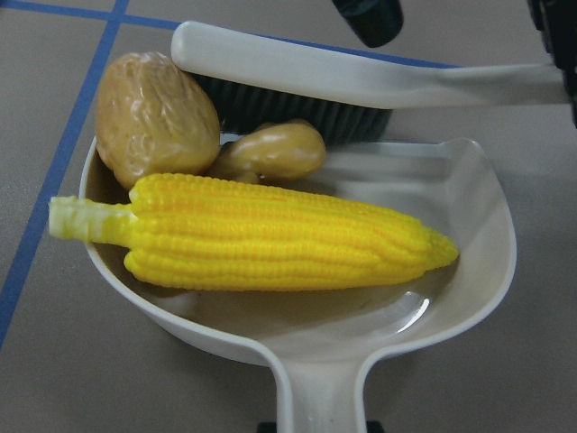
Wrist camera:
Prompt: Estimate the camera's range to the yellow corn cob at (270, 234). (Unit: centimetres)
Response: 18.9cm

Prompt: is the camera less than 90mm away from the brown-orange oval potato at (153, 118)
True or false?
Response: false

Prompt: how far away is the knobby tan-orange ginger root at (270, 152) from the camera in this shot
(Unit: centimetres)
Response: 22.1cm

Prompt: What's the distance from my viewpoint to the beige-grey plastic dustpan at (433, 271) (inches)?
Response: 9.8in

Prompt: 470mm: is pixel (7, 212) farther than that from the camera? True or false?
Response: false

